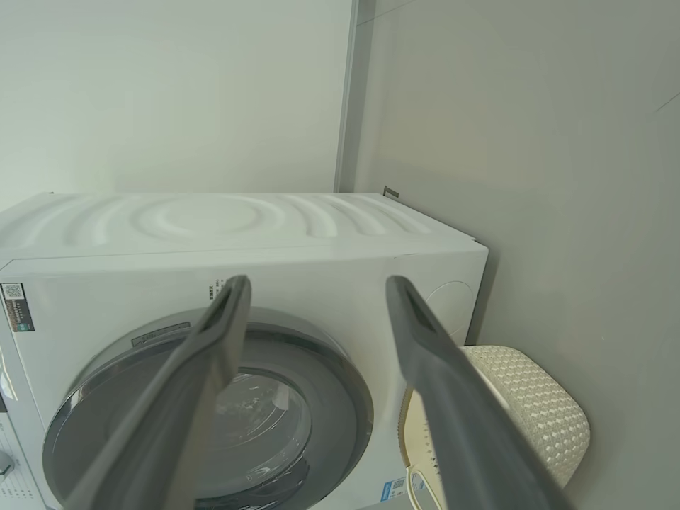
1. How far would I have to move to get from point column 8, row 35 to the machine seen at column 206, row 227 in a straight line? I need it in mm. A rough figure will do. Spell it out.
six hundred sixty-nine millimetres
2. I'm trying to tell which is farther from the camera, point column 8, row 35 or the machine seen at column 206, row 227.
point column 8, row 35
3. I'd like the distance from the camera to point column 319, row 173. I need it in mm. A rough figure will do. Spell it out.
one thousand eighteen millimetres
